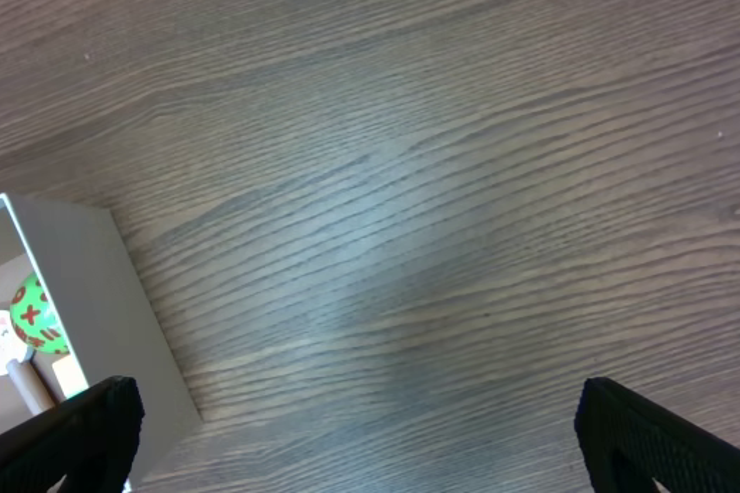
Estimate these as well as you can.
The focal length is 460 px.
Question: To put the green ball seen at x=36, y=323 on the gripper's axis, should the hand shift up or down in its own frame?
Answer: Down

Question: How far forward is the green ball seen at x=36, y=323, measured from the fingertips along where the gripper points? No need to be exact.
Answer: Approx. 17 cm

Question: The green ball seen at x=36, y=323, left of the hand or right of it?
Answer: Left

